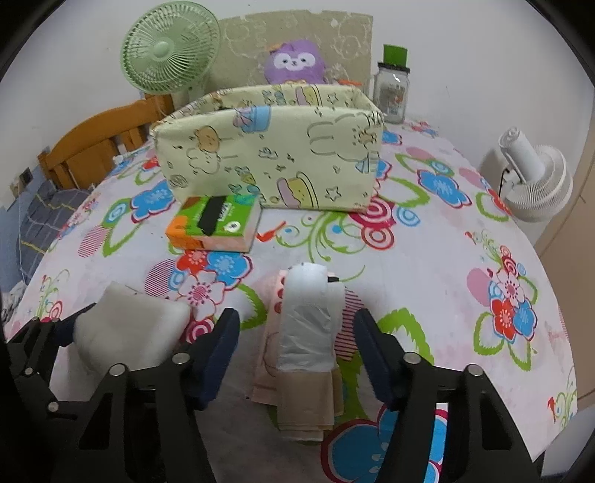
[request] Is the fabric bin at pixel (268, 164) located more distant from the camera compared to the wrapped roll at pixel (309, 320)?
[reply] Yes.
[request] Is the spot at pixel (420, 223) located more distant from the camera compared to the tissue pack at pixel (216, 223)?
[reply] Yes.
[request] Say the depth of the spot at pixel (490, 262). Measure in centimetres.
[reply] 16.3 centimetres.
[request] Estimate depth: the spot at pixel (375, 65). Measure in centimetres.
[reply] 40.7 centimetres.
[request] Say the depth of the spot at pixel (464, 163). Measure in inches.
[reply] 11.9 inches.
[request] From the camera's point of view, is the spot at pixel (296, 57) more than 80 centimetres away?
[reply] No.
